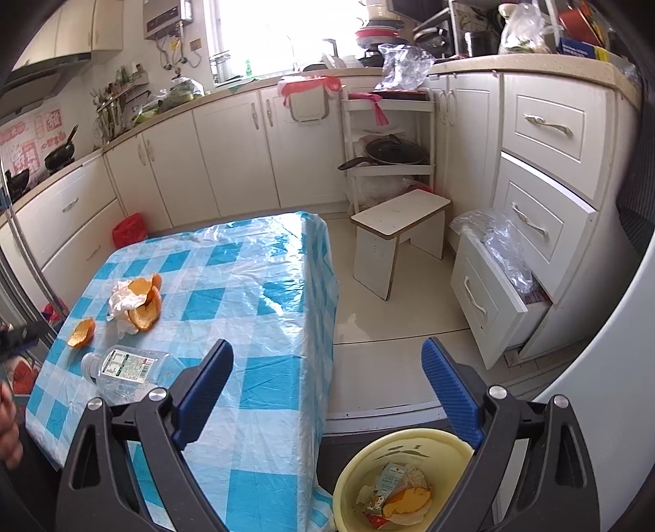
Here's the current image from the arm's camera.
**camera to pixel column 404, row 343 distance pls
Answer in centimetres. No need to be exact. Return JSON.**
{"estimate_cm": 71}

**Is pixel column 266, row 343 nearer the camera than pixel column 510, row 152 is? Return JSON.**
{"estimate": true}

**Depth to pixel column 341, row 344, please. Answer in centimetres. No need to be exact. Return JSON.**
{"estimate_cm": 73}

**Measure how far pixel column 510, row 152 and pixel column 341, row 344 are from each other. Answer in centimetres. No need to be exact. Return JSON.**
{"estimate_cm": 71}

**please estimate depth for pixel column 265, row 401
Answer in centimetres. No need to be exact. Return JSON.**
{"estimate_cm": 19}

